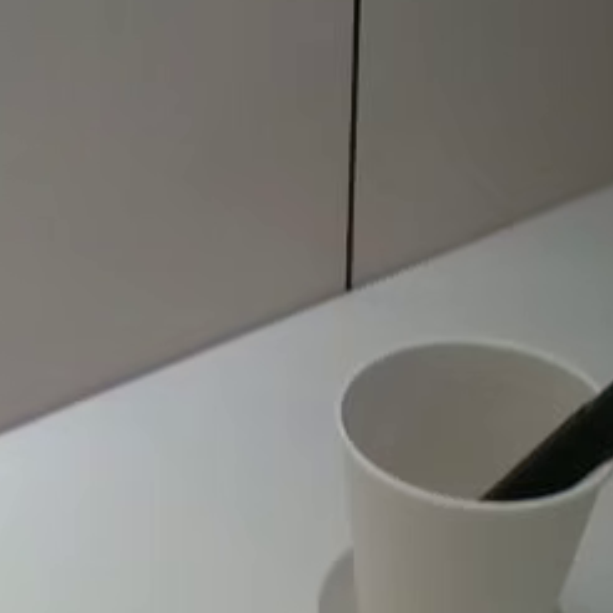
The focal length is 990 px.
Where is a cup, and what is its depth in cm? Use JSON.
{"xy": [439, 417], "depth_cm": 35.1}
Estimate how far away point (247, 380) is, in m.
0.53
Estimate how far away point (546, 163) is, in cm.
65.2
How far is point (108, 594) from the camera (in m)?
0.41
